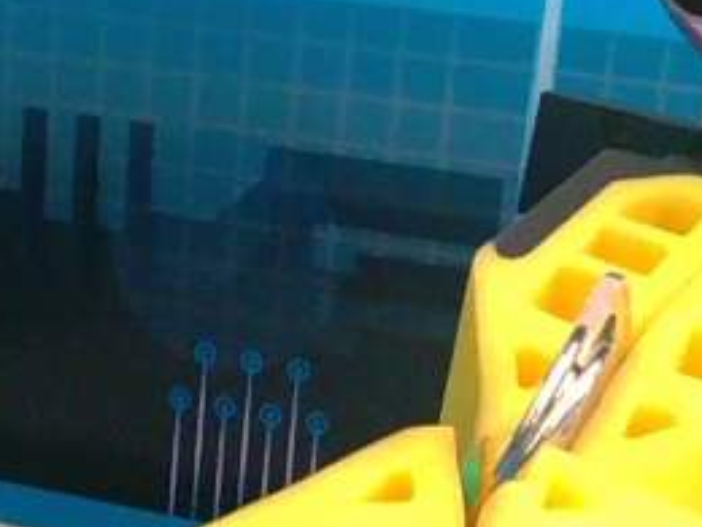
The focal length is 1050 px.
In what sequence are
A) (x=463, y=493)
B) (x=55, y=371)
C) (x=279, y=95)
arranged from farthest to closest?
1. (x=55, y=371)
2. (x=279, y=95)
3. (x=463, y=493)

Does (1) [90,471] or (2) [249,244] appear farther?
(1) [90,471]

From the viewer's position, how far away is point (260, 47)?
74.7 cm

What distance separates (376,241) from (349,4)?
0.560ft

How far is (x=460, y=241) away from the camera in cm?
74.9

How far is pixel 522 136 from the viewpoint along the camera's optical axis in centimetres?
71.6

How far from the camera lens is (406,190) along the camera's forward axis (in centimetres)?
74.9

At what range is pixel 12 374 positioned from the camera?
876 millimetres

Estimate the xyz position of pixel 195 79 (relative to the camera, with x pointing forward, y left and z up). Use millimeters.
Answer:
(767, 112, 134)

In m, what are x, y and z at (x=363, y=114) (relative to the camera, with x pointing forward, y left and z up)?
(0.741, -0.009, 0.106)

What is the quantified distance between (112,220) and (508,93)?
1.039ft

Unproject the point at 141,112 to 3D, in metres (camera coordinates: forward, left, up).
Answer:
(0.785, 0.153, 0.113)

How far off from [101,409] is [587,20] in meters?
0.479

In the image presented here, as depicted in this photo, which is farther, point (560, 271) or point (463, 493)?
point (560, 271)

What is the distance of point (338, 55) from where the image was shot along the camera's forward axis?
2.407ft

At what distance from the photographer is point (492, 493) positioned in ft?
0.267

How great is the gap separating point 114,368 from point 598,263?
0.753 m

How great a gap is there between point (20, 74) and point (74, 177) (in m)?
0.087

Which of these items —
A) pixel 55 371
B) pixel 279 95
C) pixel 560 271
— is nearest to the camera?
pixel 560 271

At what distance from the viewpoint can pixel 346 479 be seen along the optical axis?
8.4cm

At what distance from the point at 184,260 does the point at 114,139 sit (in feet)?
0.342

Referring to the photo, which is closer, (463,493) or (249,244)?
(463,493)

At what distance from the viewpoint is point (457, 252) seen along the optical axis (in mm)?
752
